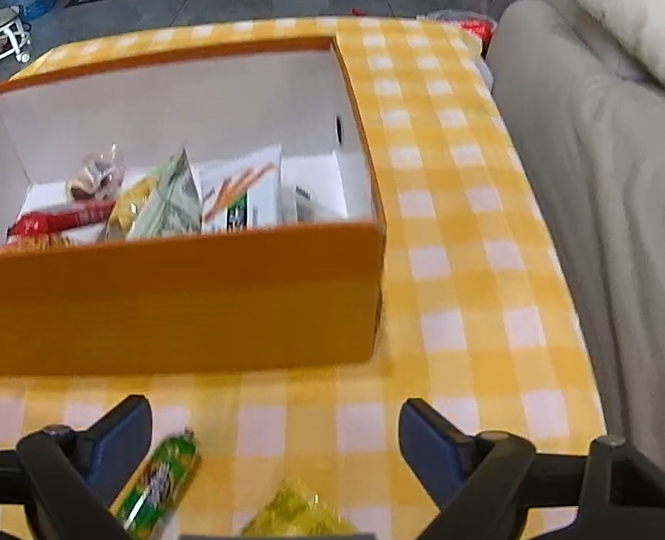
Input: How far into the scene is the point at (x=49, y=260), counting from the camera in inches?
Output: Around 9 in.
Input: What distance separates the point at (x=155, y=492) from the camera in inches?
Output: About 10 in from the camera.
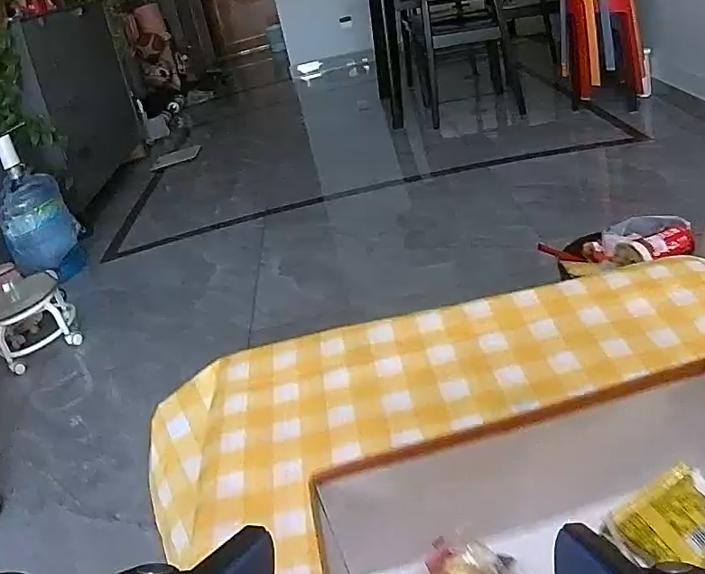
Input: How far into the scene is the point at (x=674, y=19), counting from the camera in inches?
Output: Around 96 in.
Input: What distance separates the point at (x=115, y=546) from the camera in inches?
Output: About 44 in from the camera.
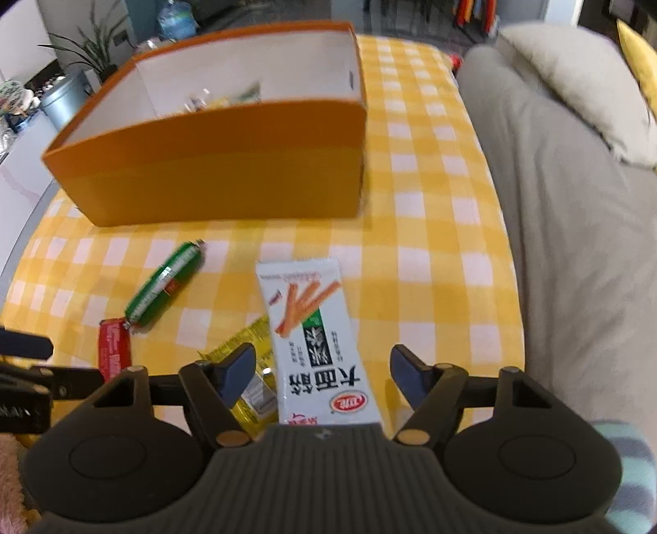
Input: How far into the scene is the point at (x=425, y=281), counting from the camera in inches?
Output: Around 9 in.
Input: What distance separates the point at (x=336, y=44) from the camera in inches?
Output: About 11 in from the camera.
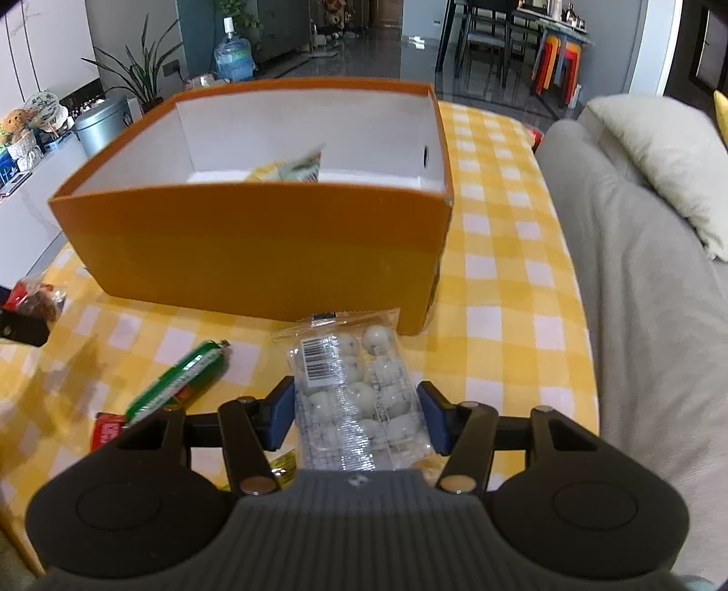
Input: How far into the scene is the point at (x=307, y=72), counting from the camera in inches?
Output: Around 86 in.
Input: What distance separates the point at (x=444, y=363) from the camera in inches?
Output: About 9 in from the camera.
